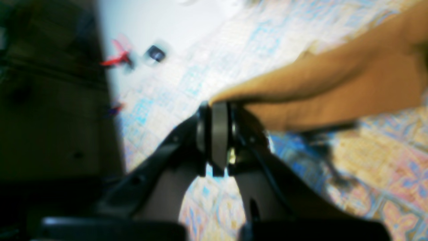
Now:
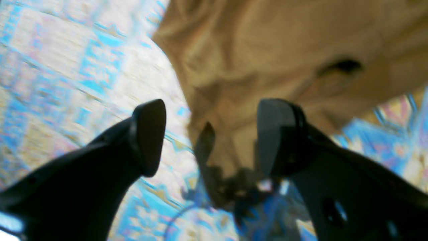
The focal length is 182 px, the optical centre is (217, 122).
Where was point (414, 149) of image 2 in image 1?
out of view
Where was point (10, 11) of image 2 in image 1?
[155, 109]
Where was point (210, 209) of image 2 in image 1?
out of view
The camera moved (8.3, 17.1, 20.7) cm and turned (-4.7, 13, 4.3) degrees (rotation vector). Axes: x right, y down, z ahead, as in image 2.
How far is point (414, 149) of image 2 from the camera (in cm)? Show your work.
Match in image 1: out of view, so can't triangulate
Depth by eye ≈ 16.2 cm
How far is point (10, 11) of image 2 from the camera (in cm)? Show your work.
Match in image 1: (155, 109)
Lens distortion: too large to triangulate
Depth by eye ≈ 39.3 cm
